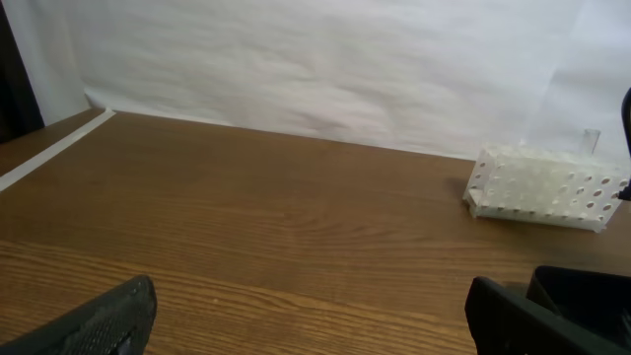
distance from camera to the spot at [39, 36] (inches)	25
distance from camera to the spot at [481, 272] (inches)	14
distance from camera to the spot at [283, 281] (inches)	13
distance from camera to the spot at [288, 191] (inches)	18
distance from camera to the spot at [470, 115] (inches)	23
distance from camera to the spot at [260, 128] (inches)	26
